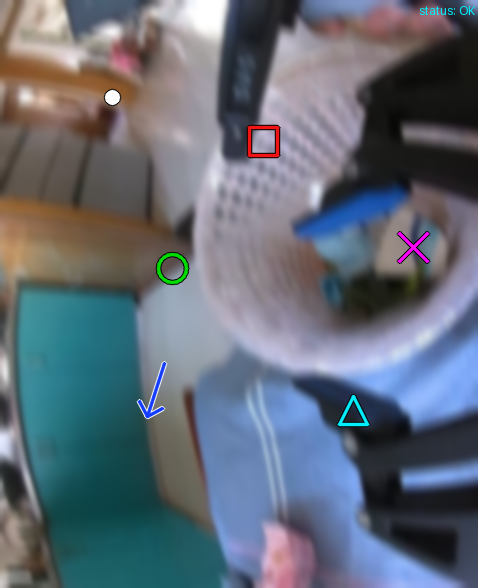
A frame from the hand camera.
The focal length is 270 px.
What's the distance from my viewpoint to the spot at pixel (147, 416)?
4.4 feet
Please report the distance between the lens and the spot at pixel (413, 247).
0.9 feet
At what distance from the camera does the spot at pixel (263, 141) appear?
0.9 feet
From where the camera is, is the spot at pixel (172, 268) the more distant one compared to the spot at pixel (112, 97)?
no
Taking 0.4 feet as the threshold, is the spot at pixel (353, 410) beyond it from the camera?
no
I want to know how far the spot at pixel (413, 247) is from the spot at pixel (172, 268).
3.8 feet
